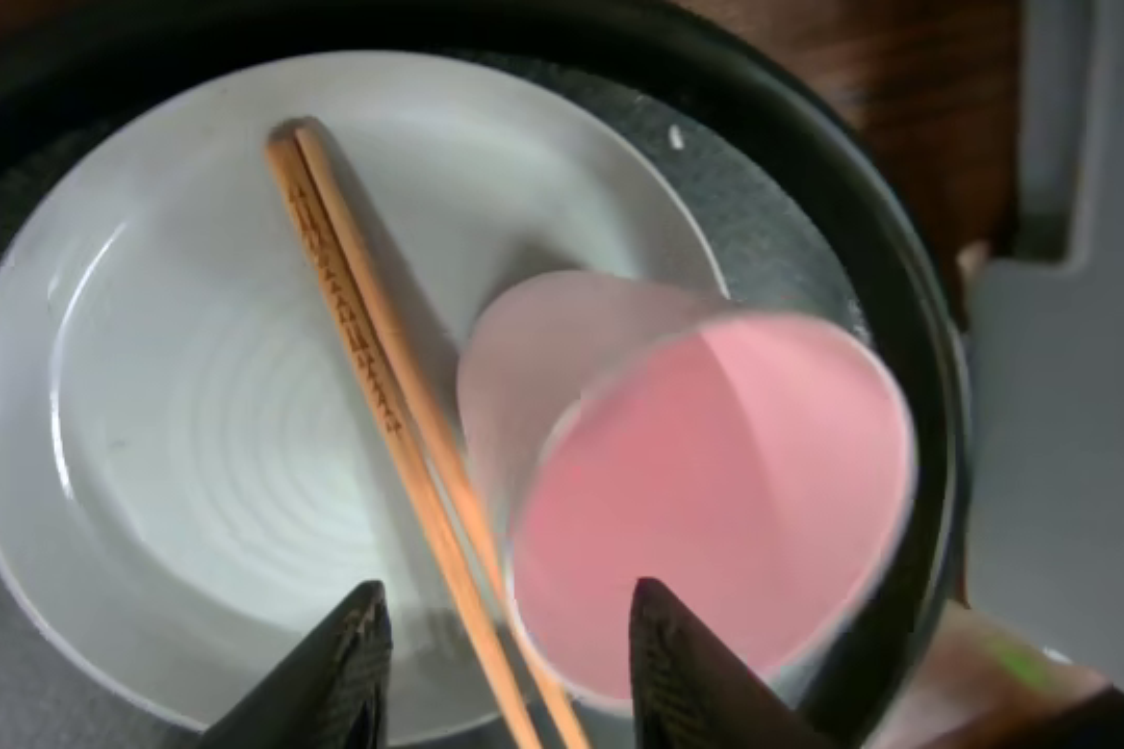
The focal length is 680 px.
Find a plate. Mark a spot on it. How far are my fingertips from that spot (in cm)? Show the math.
Where the fingertips would meet: pixel (509, 615), depth ≈ 9.5 cm
Plate: pixel (192, 510), depth ≈ 18.0 cm
Ahead = object depth - fingertip depth = 18.0 - 9.5 = 8.5 cm
Right of the fingertips ≈ -8.6 cm
Down from the fingertips ≈ 0.2 cm
Total distance = sqrt(ahead^2 + right^2 + down^2) = sqrt(8.5^2 + (-8.6)^2 + 0.2^2) = 12.1 cm
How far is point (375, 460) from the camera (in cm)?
19.0
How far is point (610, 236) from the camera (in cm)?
18.5
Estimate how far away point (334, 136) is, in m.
0.16
